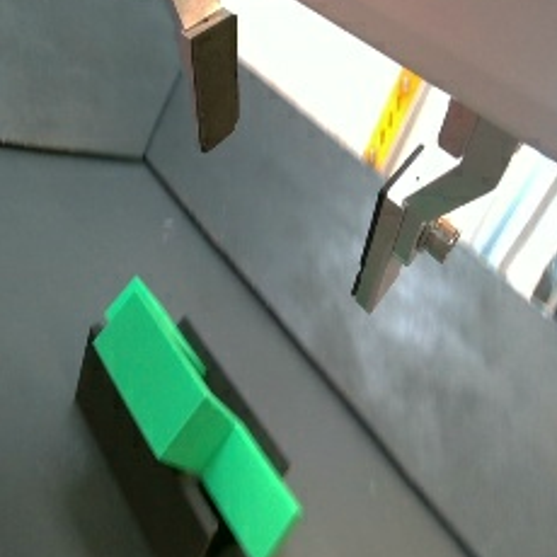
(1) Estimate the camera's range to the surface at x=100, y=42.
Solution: 19.3 inches.
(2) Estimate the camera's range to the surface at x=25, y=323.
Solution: 10.6 inches.
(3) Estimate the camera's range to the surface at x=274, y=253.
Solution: 18.4 inches.
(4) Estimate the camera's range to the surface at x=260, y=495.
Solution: 8.2 inches.
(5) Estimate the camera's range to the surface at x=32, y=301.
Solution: 11.2 inches.
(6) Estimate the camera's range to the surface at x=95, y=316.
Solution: 12.1 inches.
